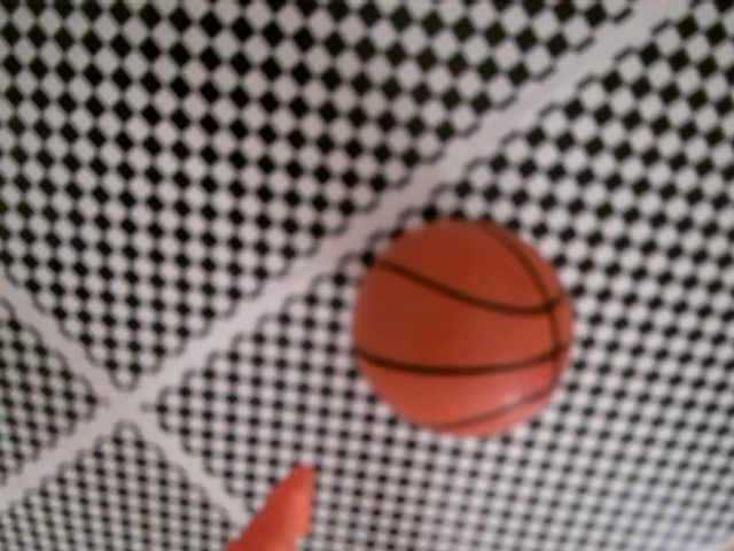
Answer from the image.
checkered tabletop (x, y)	<171, 171>
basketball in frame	Yep
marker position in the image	No marker in this image
